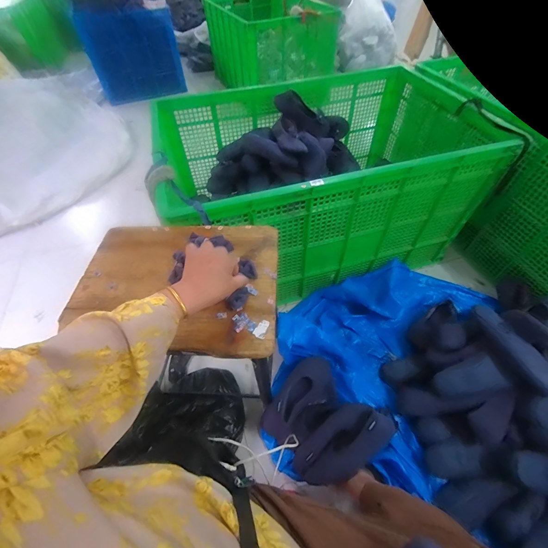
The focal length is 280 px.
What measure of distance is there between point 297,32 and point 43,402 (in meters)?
2.612

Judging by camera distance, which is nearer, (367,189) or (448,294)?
(367,189)

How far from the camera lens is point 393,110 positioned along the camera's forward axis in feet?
4.264

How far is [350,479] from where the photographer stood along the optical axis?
667mm

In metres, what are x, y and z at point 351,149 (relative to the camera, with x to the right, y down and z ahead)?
(0.394, -0.637, 1.426)

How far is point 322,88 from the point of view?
1.149m

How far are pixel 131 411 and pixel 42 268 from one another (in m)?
1.388

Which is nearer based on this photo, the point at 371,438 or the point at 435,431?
the point at 371,438

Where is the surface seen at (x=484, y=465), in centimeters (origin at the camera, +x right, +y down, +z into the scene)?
(53.7, 48.9, 71.3)

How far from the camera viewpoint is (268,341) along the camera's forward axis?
0.458m

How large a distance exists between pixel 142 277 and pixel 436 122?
49.37 inches

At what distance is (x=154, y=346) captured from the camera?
0.361m

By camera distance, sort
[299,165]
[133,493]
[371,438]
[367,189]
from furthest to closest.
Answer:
[299,165] → [367,189] → [371,438] → [133,493]

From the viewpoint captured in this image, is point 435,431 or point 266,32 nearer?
point 435,431

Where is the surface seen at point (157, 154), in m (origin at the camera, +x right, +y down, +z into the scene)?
(-0.321, -0.328, 0.769)

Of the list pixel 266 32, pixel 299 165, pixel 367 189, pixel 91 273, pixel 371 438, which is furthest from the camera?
pixel 266 32

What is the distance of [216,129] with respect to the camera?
115.8 cm

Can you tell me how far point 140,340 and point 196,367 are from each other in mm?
650

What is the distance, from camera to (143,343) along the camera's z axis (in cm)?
34.5

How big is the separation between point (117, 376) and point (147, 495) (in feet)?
0.433

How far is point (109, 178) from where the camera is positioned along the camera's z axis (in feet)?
5.636

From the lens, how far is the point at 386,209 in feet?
2.843

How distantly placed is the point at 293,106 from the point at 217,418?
1151 mm
